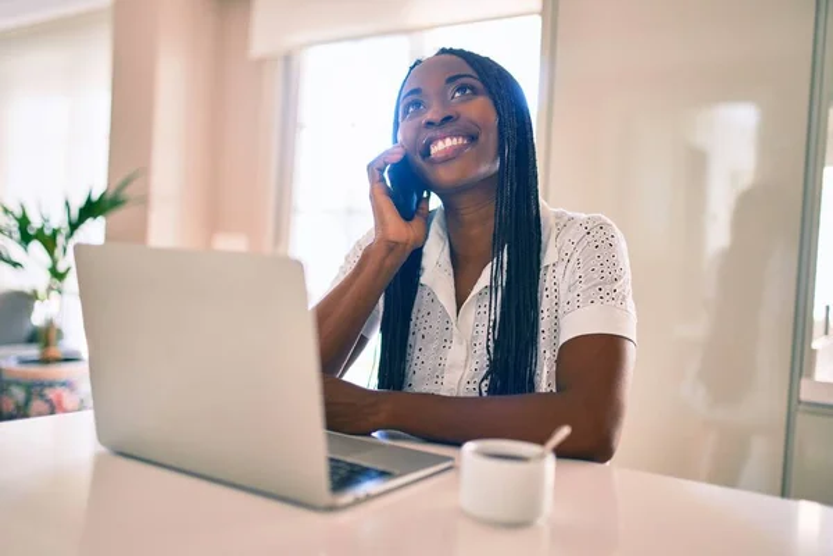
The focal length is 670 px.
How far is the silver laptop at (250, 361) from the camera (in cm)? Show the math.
Edges: (95, 434), (454, 460)
Real size: about 35.4 cm
Apparent size = sqrt((454 - 95)^2 + (460 - 434)^2) = 360 px
Distance from the camera = focal length * real size / apparent size = 670 * 35.4 / 360 = 65.9 cm
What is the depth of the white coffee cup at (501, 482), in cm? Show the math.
Edges: (459, 482), (554, 482)
Real size: about 8.6 cm
Apparent size = 554 - 459 = 95 px
Distance from the camera = focal length * real size / apparent size = 670 * 8.6 / 95 = 60.7 cm
